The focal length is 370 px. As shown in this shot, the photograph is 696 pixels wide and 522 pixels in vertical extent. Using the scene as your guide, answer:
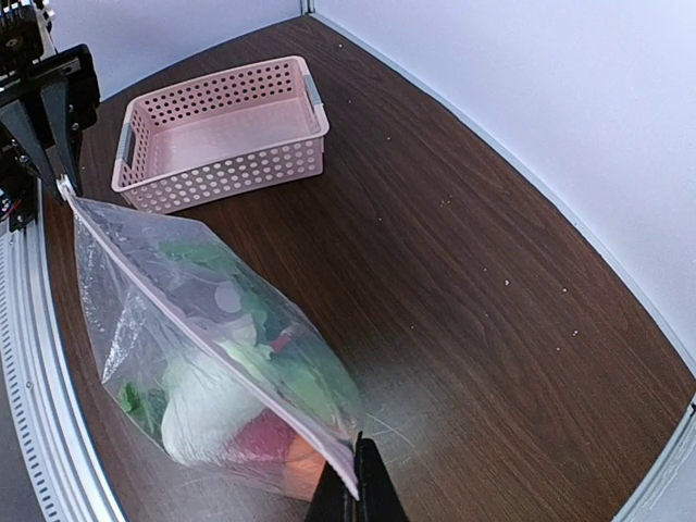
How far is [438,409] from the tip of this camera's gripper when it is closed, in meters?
0.305

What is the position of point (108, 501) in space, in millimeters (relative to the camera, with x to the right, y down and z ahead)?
(-283, 281, 295)

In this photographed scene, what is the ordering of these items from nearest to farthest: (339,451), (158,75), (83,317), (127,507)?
1. (339,451)
2. (127,507)
3. (83,317)
4. (158,75)

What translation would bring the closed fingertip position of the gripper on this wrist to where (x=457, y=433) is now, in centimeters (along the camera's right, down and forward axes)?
(10.8, 13.0, 25.9)

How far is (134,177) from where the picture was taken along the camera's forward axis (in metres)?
0.456

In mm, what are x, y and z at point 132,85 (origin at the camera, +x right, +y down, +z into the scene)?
(-490, -384, 654)

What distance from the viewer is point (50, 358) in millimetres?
372

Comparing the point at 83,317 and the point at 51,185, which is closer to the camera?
the point at 51,185

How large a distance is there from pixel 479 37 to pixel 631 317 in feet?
1.545

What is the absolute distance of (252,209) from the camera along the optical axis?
48.5cm

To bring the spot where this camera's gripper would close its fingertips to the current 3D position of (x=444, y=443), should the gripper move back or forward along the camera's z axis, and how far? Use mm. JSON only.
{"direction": "forward", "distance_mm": 254}

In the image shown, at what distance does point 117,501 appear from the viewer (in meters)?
0.297

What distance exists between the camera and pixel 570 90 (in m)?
0.402

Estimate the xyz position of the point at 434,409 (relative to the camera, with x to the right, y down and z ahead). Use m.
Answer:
(0.086, 0.160, 0.364)

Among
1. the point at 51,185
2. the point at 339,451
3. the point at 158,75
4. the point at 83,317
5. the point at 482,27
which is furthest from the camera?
the point at 158,75

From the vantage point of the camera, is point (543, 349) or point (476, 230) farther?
point (476, 230)

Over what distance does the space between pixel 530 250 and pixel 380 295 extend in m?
0.215

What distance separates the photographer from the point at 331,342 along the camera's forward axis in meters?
0.400

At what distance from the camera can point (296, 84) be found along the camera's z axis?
0.570m

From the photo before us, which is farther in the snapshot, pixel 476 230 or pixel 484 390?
pixel 476 230

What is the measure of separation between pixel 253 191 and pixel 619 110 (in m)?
0.503

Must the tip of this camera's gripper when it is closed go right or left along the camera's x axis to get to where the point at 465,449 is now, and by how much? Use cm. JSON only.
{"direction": "right", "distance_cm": 11.7}

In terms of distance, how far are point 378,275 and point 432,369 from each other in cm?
12.7

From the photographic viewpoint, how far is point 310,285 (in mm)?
432

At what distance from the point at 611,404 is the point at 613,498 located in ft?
0.399

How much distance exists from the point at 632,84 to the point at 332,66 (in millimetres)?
526

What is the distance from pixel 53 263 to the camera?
44.1cm
